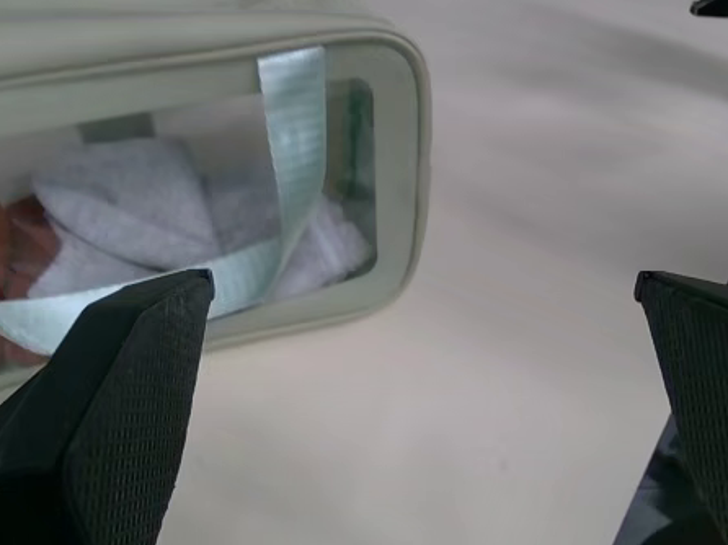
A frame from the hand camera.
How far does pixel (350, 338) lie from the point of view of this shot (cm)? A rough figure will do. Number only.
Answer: 31
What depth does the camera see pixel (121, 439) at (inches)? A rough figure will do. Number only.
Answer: 3
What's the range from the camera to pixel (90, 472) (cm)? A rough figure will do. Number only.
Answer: 6
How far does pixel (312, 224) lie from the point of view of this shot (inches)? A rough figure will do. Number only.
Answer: 12
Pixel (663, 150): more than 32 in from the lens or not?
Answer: no
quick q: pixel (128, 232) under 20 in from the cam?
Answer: yes
